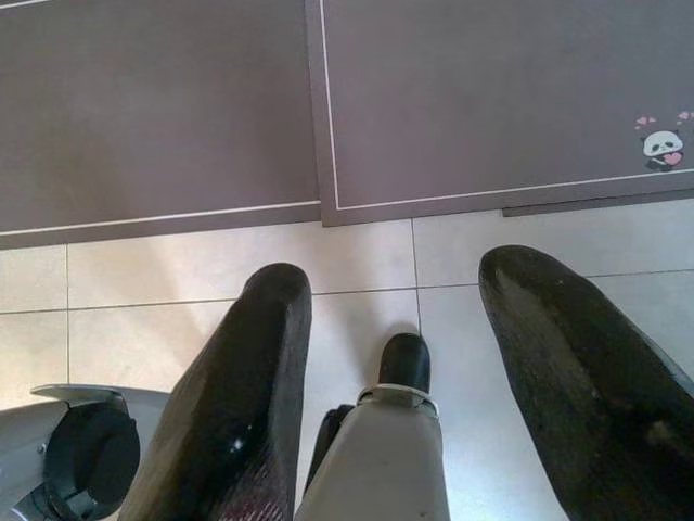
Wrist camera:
[INFO] depth reading for the point at (238,306): 3.4 in
[INFO] sensor-to-point at (249,211) distance: 26.6 in
[INFO] nearer of the point at (374,205) and the point at (58,487): the point at (58,487)
[INFO] the point at (395,63) depth from viewpoint: 25.2 in
[INFO] lens-to-point at (46,255) distance: 28.9 in
[INFO] the point at (342,219) observed depth: 25.6 in
